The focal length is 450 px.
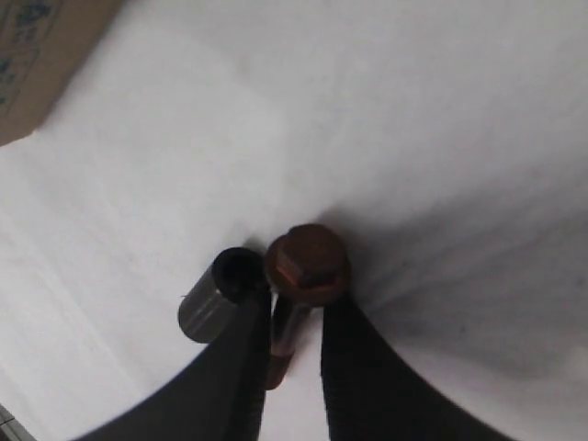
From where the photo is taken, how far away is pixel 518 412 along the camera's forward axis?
10.0cm

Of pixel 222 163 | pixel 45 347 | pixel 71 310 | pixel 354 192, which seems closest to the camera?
pixel 354 192

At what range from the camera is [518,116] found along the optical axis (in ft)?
0.240

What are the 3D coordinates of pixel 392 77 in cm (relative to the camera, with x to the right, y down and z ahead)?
(1.7, -2.2, 8.2)

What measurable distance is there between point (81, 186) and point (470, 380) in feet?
0.482

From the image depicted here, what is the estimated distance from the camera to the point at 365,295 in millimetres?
111

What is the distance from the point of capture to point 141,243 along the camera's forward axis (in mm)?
164

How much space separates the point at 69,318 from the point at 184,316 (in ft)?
0.500

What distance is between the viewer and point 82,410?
328 mm

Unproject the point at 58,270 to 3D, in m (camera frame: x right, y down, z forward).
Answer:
(-0.120, 0.035, 0.226)

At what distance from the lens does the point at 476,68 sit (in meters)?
0.074

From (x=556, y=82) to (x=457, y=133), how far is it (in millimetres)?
17

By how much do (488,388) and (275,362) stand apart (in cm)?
6.1

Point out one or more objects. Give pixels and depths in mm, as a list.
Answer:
- bolt (308, 265): 94 mm
- sleeve (218, 294): 117 mm

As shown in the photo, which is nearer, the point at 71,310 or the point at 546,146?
the point at 546,146

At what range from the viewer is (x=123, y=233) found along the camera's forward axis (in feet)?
0.557

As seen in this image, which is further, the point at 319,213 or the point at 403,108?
the point at 319,213

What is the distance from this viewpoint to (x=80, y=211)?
18.1cm
